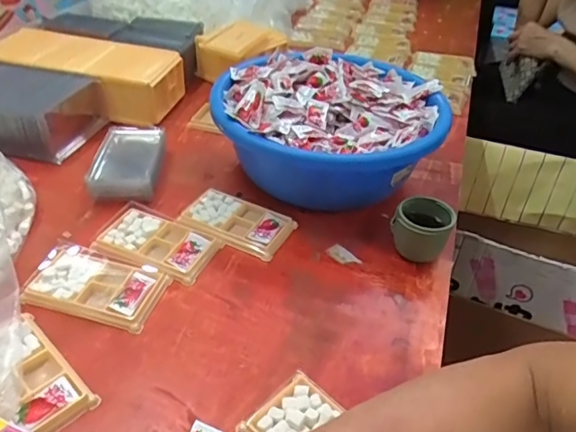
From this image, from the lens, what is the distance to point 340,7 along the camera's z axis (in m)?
1.331

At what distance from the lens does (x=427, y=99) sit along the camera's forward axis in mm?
700

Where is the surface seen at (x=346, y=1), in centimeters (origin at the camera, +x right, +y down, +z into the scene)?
(16.2, -59.5, 136.0)

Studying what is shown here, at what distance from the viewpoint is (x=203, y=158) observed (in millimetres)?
751

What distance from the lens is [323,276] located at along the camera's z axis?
574mm

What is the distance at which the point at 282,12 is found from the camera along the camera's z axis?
1.172 meters

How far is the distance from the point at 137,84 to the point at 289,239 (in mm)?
368

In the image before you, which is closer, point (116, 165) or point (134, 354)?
point (134, 354)

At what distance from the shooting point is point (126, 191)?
25.25 inches

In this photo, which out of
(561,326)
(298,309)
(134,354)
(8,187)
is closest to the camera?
(134,354)

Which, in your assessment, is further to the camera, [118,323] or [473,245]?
[473,245]

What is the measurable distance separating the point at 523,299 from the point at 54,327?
725 mm

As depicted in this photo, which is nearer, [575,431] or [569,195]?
[575,431]

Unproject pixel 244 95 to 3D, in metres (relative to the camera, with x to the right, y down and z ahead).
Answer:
(-0.059, -0.162, 0.656)

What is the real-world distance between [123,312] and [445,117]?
46.8cm

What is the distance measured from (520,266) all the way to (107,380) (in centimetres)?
65.5

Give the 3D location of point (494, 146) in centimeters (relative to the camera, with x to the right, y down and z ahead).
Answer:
(44.1, -14.9, 104.5)

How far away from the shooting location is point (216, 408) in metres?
0.435

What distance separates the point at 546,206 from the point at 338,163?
2.307 feet

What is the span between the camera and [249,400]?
0.444 meters

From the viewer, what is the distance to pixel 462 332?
926mm

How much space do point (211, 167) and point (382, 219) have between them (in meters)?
0.260

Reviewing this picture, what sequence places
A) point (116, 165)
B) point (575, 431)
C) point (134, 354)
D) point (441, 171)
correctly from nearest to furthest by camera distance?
point (575, 431), point (134, 354), point (116, 165), point (441, 171)
